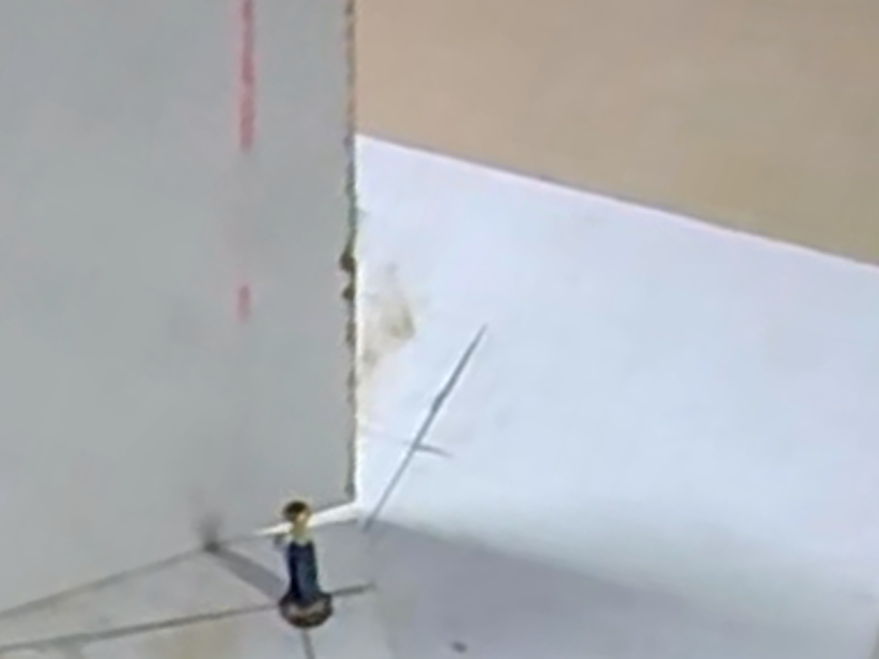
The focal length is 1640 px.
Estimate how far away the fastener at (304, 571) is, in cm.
35.0
